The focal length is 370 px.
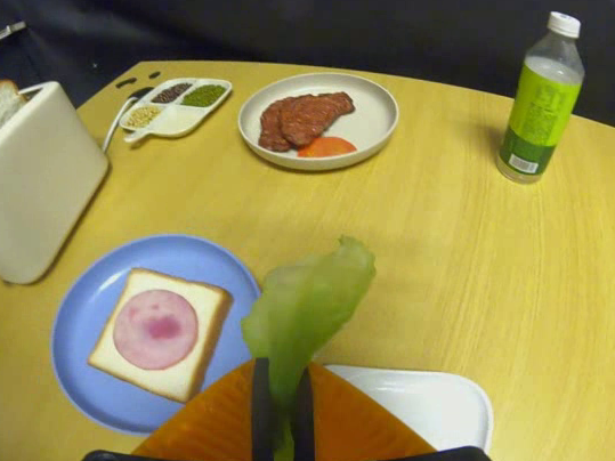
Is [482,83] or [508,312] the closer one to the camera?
[508,312]

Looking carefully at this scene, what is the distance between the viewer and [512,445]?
208 mm

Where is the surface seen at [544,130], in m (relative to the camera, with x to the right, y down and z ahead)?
(0.240, -0.111, 0.309)

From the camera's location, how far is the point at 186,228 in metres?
0.382

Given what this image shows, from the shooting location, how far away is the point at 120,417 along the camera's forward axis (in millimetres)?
238

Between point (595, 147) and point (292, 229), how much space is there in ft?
1.483

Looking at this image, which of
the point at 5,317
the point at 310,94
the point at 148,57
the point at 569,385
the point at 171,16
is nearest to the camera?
the point at 569,385

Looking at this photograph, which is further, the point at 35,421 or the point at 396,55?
the point at 396,55

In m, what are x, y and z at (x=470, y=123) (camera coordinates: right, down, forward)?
(0.224, -0.164, 0.457)

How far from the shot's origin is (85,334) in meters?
0.287

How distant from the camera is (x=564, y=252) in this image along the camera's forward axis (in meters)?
0.314

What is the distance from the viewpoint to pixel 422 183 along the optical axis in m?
0.393

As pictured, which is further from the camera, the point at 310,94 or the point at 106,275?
the point at 310,94

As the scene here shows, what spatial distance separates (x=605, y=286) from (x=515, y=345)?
13.1cm

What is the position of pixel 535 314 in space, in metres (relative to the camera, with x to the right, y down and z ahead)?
(0.202, 0.086, 0.279)

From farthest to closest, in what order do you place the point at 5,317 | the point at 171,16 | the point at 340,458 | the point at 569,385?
1. the point at 171,16
2. the point at 5,317
3. the point at 569,385
4. the point at 340,458

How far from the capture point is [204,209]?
1.306ft

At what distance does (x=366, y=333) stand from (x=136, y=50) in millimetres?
876

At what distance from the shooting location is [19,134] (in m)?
0.286

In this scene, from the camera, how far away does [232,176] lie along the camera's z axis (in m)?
0.429

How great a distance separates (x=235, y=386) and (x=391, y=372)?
0.174 meters

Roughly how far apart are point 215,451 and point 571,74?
38.7cm

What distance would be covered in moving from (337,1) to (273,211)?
422mm
